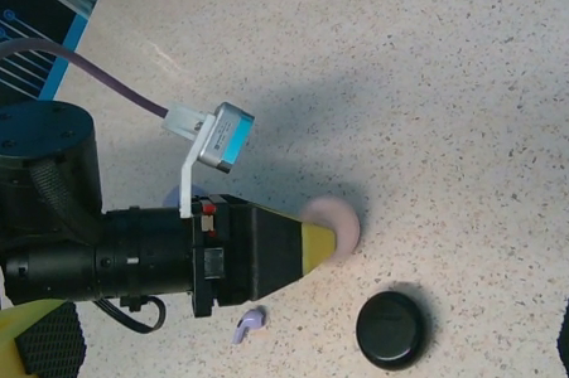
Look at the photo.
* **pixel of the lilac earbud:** (249, 320)
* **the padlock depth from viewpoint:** Not in the image
